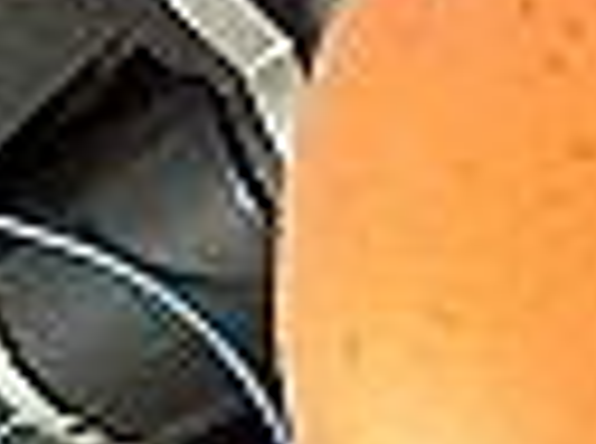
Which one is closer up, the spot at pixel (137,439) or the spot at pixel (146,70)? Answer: The spot at pixel (146,70)
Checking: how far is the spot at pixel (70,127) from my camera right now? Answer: 0.266 m
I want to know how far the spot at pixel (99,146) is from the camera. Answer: 0.255 m
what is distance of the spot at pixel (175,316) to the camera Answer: 0.255 m
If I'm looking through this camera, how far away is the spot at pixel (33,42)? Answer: 0.222 m
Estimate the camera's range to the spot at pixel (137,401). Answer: 0.278 m
